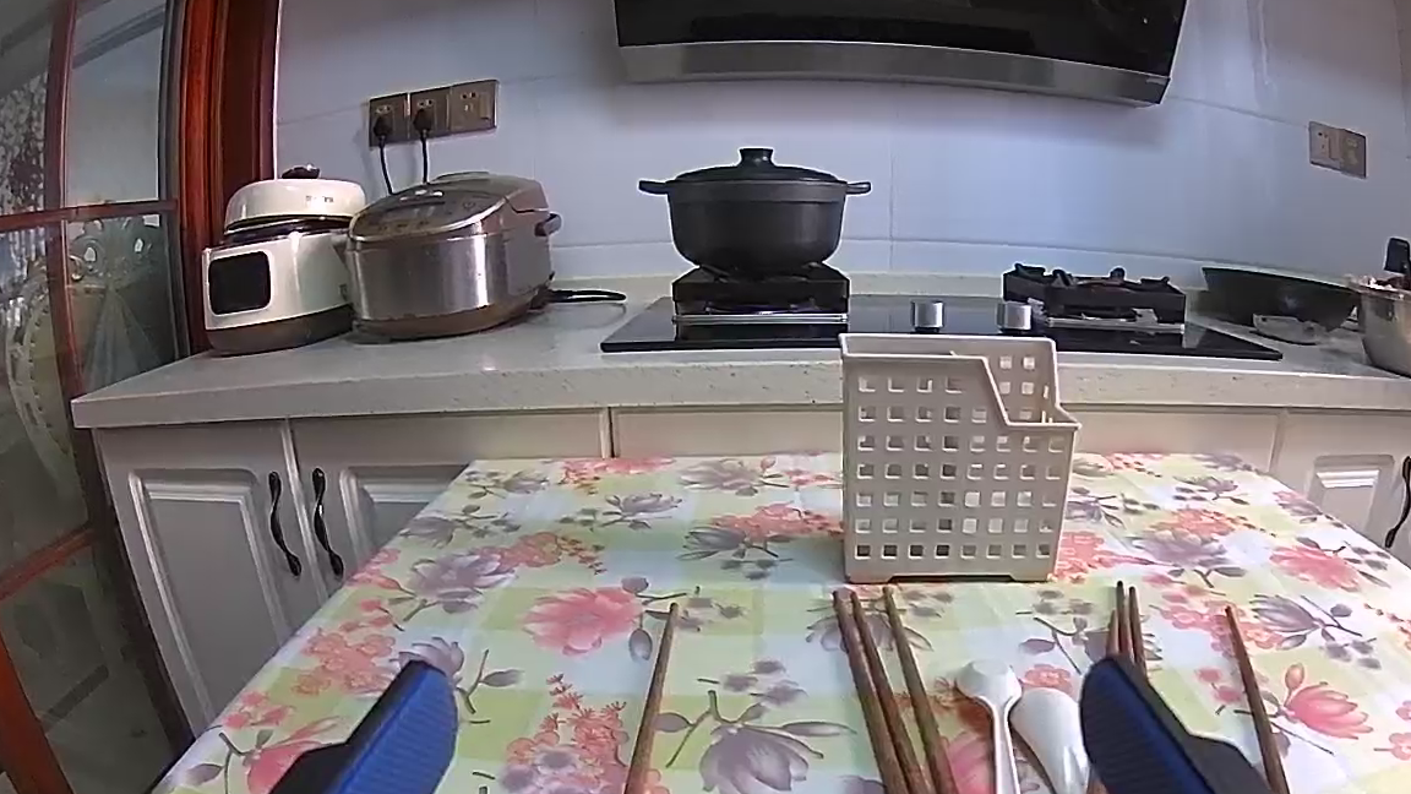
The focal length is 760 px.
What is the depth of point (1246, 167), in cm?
118.4
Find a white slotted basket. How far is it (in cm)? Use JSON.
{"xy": [959, 436], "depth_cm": 44.7}
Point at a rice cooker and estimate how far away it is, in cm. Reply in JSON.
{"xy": [272, 281], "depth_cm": 88.2}
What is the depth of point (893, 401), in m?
0.443
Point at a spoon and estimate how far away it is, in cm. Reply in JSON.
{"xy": [993, 685], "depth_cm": 33.8}
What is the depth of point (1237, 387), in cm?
70.0
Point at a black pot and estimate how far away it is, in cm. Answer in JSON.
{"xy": [756, 215], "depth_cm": 87.6}
